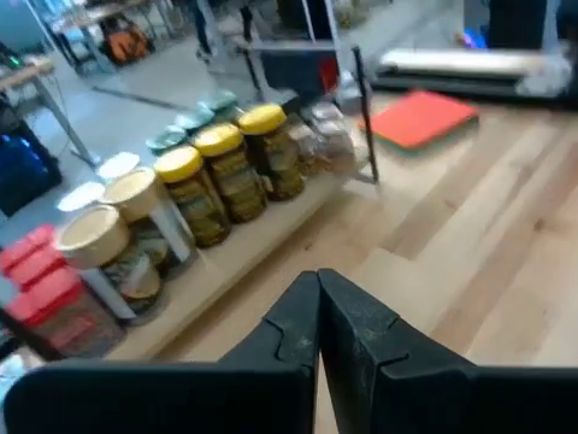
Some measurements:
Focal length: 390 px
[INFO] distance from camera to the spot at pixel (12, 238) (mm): 2471
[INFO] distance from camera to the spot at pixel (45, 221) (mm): 2521
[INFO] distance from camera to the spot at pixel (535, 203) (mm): 430
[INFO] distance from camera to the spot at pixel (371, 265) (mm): 422
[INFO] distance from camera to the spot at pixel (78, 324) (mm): 338
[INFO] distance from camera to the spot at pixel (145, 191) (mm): 364
